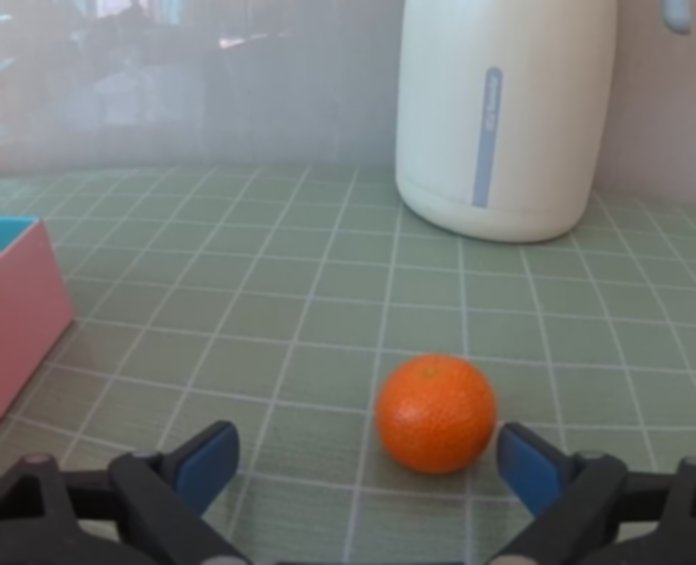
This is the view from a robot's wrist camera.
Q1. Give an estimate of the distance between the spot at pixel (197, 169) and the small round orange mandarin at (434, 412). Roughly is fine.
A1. 0.30 meters

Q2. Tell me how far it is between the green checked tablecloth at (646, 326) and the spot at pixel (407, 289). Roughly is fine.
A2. 0.12 meters

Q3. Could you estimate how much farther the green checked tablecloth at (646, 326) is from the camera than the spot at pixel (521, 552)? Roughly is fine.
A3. 0.16 meters

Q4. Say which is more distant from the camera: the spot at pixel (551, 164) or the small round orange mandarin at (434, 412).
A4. the spot at pixel (551, 164)

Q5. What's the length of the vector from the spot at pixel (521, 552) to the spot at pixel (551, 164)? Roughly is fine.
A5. 0.23 meters

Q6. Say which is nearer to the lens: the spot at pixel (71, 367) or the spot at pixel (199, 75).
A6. the spot at pixel (71, 367)

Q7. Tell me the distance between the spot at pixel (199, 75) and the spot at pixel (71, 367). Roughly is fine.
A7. 0.28 meters

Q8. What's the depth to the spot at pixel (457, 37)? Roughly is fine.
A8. 0.22 meters

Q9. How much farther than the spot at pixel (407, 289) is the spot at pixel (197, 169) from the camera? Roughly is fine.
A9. 0.13 meters

